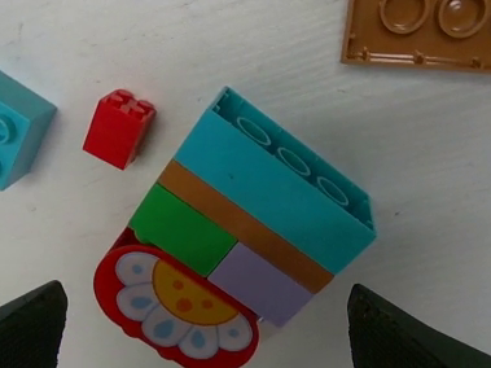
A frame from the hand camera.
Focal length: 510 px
If this photo were flipped vertically, which side would the tan plate at (474, 9) be on, right or left? right
Counting pixel columns from the left edge, does the small red brick at (119, 128) come before the middle column? yes
One statement says the small red brick at (119, 128) is right of the image centre; another says it is left. Which should be accepted, the second or the first? the second
Could the gripper sweep through the whole right half of the photo and hit the part of the tan plate at (474, 9)? yes
